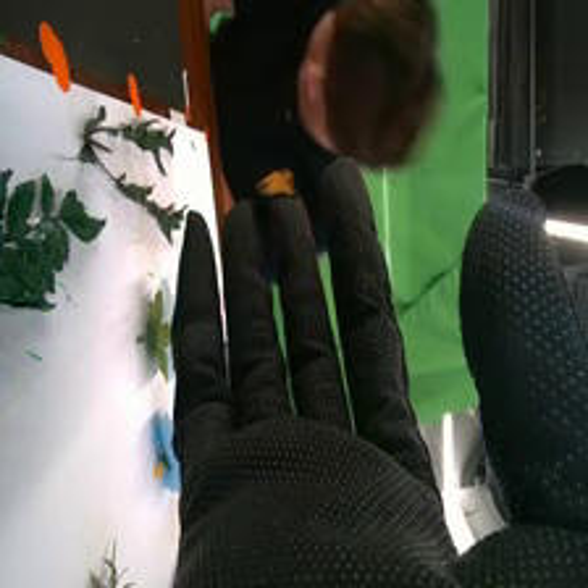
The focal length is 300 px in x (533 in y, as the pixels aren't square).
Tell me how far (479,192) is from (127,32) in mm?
1433

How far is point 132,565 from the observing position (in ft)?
0.71

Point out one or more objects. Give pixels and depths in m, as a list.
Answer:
- blue flower (164,450): 0.260 m
- sprig (137,190): 0.248 m

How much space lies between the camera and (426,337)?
56.85 inches

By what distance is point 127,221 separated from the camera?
232 millimetres

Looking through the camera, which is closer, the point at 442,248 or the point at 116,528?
the point at 116,528

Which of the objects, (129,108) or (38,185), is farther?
(129,108)

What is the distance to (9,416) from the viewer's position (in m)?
0.14

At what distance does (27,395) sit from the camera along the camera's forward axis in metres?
0.15

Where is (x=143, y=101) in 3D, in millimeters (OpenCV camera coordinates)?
(-138, -96, 265)

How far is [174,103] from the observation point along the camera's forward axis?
330 mm

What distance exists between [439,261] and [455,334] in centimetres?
22.8

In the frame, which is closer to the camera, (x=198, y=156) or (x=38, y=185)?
(x=38, y=185)

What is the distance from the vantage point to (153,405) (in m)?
0.26

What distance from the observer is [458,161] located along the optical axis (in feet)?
4.28

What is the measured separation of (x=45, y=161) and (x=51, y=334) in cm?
5.4

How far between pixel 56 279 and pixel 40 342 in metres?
0.02

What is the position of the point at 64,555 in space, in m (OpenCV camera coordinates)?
(-0.130, 0.083, 0.164)
